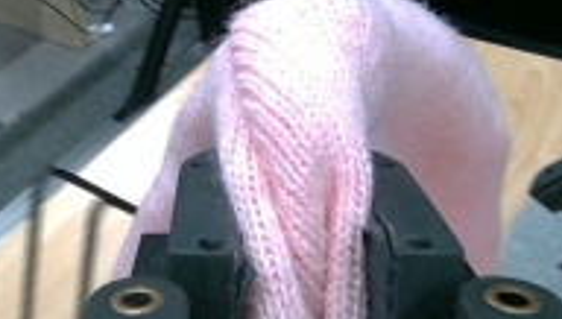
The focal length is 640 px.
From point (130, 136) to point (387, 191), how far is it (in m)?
0.406

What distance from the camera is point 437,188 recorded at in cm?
16.9

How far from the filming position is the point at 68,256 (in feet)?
1.309

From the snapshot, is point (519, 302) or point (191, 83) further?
point (191, 83)

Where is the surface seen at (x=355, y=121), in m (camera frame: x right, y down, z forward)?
(0.011, -0.006, 0.097)

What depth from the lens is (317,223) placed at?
90 millimetres

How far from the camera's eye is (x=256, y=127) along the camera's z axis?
97 mm

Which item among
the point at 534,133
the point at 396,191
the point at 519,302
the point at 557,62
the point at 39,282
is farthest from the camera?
the point at 557,62

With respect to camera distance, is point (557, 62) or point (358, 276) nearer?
point (358, 276)

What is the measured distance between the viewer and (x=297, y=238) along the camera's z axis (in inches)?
3.52

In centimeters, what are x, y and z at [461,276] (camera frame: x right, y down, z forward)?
(2.2, 1.4, 8.0)

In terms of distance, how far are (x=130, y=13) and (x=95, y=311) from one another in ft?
5.755

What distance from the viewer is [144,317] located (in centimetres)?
6.7

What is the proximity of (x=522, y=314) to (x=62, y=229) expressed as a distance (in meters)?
0.387

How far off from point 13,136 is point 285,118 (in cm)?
142.5

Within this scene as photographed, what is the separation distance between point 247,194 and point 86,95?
4.826ft

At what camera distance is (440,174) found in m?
0.168

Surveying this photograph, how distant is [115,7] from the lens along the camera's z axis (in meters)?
1.750

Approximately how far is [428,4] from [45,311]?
1271 mm

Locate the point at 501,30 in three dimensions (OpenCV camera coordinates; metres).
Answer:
(0.471, -0.277, 1.413)

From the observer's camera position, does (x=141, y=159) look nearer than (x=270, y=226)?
No

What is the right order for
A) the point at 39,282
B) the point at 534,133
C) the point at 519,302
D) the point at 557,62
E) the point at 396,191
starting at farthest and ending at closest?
the point at 557,62 > the point at 534,133 > the point at 39,282 > the point at 396,191 > the point at 519,302

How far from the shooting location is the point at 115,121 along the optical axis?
4.603ft
